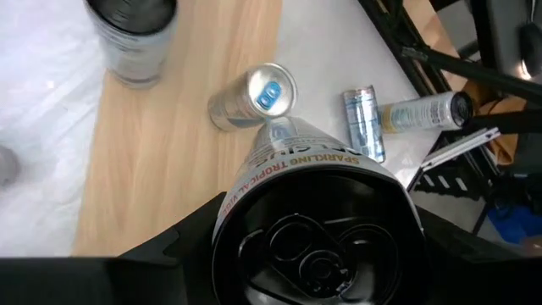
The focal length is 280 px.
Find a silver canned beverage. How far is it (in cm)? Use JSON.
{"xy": [441, 111], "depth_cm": 40.0}
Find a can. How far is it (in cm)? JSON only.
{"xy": [257, 98], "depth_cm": 23.4}
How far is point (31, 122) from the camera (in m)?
0.305
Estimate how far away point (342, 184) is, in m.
0.070
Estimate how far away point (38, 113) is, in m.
0.307
